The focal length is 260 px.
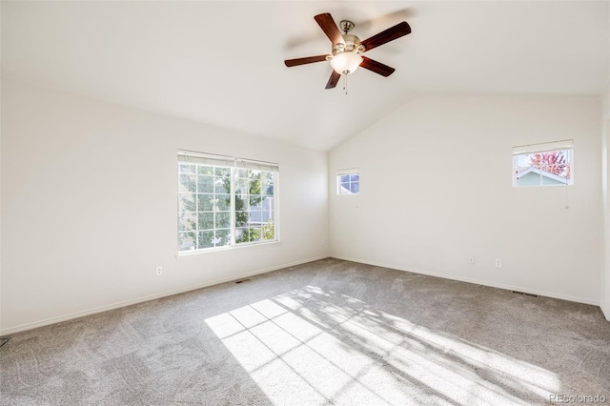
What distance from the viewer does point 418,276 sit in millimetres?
4324

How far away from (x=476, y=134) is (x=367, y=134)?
1.89 metres

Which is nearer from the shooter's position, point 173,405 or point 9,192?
point 173,405

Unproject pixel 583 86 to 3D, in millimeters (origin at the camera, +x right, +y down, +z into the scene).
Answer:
(3072, -1287, 2875)

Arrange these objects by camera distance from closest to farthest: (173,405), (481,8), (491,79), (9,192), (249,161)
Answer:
(173,405) < (481,8) < (9,192) < (491,79) < (249,161)

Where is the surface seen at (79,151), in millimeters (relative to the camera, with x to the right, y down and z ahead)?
(-2526, -582, 2924)

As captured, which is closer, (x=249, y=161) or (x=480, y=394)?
(x=480, y=394)

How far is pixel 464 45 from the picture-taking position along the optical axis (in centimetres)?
266

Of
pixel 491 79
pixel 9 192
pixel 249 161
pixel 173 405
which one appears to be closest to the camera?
pixel 173 405

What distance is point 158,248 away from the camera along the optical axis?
3492 mm

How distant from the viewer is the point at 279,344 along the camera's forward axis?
2.32 meters

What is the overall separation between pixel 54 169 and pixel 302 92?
302 cm

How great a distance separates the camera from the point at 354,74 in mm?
3512

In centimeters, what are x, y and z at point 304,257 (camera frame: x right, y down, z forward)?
(-1, 115, 545)

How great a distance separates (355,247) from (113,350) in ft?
13.9

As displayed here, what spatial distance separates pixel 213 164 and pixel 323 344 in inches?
117

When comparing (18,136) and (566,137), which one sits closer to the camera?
(18,136)

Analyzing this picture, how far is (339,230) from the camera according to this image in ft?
19.0

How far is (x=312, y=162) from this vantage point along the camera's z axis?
18.5 ft

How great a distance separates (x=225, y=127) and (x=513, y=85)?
396cm

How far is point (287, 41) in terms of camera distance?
2693 mm

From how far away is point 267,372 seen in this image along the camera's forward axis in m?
1.94

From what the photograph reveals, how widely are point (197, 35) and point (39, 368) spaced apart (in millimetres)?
3064
